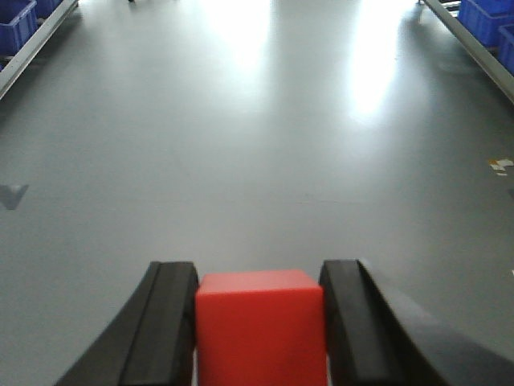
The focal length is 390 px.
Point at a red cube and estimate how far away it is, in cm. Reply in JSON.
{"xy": [261, 321], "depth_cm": 10.0}
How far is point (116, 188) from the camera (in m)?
1.567
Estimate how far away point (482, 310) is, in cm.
119.5
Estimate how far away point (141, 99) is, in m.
2.059
